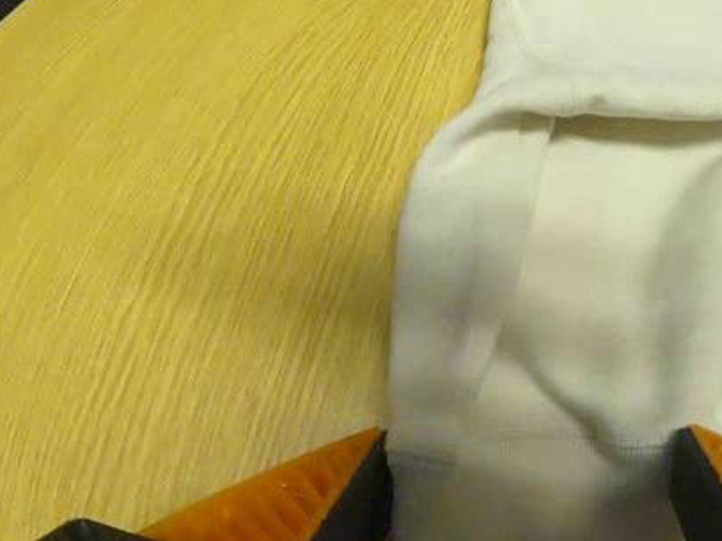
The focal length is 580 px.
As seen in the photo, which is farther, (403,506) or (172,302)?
(172,302)

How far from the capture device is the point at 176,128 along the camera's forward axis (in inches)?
7.94

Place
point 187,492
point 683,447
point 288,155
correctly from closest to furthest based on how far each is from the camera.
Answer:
point 683,447 → point 187,492 → point 288,155

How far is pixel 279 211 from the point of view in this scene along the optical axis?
180mm

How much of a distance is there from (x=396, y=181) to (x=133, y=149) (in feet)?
0.332

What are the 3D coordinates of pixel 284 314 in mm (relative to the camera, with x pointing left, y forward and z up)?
(23, 163, -15)

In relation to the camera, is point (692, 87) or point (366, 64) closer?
point (692, 87)

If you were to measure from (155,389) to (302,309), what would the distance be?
52 millimetres

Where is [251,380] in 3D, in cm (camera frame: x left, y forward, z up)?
(3.2, 15.5, -3.4)

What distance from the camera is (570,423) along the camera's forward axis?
134 mm

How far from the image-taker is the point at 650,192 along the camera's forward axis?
165 mm

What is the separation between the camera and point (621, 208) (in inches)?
6.41

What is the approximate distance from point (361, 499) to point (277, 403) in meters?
0.043

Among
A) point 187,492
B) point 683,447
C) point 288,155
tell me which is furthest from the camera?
point 288,155

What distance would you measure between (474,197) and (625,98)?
67 mm

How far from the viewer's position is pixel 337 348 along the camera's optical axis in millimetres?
159

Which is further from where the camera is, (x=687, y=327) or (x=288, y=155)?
(x=288, y=155)

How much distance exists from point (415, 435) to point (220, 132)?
0.443 ft

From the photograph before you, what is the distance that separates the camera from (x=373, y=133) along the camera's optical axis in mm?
194

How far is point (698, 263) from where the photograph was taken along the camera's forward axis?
0.144 m

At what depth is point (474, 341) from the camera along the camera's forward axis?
0.146 metres

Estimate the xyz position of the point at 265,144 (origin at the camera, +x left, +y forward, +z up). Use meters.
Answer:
(0.035, 0.194, 0.048)
